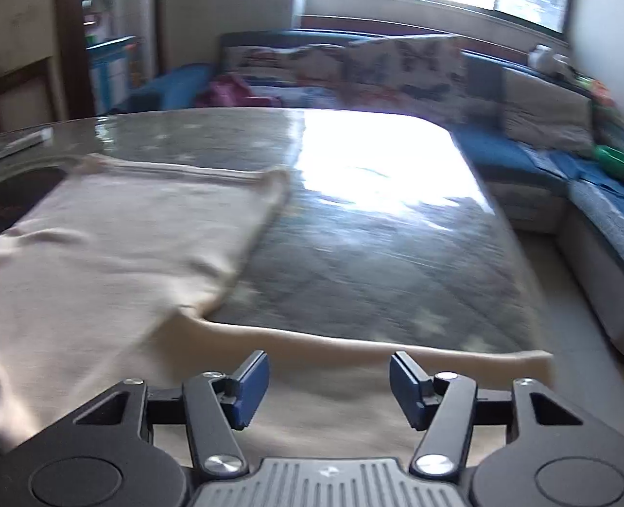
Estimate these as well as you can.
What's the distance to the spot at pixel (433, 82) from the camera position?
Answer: 159.4cm
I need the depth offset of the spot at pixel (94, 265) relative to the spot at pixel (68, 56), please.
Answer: -153.8cm
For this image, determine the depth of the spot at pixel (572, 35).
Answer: 187.0cm
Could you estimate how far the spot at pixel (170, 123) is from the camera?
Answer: 52.5cm
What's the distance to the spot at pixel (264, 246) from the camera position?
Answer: 28.4cm
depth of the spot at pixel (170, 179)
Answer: 36.8cm
